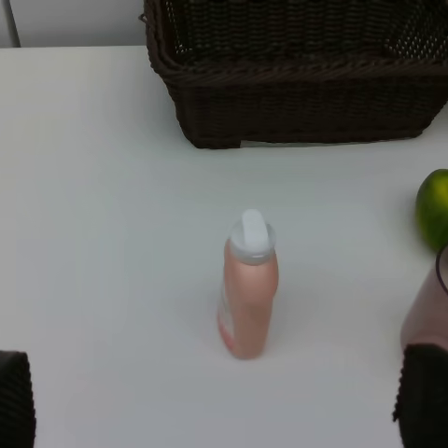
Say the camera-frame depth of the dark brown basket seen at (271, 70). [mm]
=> 452 millimeters.
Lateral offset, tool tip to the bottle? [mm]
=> 28 millimeters to the right.
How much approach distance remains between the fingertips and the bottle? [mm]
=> 197 millimeters.
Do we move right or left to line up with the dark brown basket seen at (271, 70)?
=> Right.
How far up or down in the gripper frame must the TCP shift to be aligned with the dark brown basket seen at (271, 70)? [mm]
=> 14 millimeters up.
